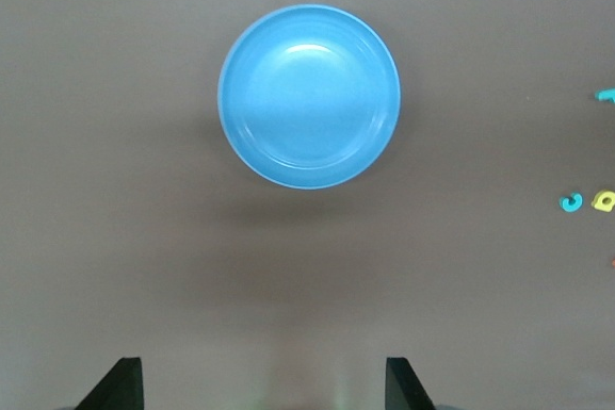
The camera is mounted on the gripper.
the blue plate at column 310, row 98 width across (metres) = 0.194
